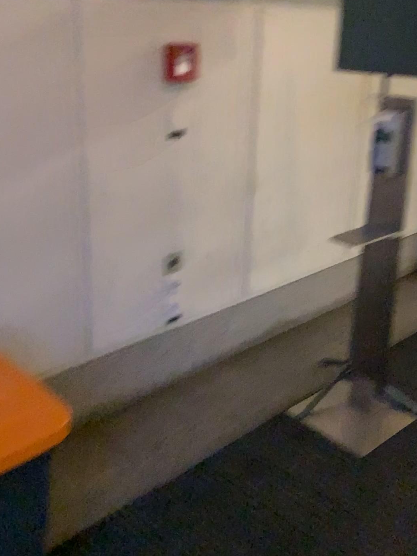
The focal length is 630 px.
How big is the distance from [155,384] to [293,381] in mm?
644

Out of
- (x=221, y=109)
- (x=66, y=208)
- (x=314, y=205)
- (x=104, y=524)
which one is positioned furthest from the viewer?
(x=314, y=205)

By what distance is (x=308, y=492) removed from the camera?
7.64 ft

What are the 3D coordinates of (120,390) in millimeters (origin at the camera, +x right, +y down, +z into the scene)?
(-376, 478, 2753)

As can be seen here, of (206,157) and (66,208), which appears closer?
(66,208)

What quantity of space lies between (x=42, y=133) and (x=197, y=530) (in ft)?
4.64

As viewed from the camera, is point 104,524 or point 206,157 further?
point 206,157

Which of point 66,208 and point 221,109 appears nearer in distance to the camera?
point 66,208

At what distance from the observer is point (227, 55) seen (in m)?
2.64

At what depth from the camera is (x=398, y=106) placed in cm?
223

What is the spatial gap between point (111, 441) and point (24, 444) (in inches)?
44.7

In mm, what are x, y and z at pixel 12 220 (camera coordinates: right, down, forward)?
(-656, -195, 2139)

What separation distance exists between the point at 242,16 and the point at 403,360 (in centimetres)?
186

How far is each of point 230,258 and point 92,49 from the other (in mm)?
1208

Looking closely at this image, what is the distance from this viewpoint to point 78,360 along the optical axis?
255 cm

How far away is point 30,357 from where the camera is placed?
2.36 m

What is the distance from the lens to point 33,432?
4.90 feet

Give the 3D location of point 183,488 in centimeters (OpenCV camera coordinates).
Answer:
(-9, 75, 232)

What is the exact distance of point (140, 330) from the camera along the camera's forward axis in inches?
108

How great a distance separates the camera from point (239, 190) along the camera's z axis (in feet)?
9.60

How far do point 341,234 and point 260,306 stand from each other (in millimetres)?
789

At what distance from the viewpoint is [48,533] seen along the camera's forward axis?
2095 mm

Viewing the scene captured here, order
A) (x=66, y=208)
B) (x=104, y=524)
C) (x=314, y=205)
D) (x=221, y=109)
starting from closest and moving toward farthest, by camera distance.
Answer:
(x=104, y=524) < (x=66, y=208) < (x=221, y=109) < (x=314, y=205)
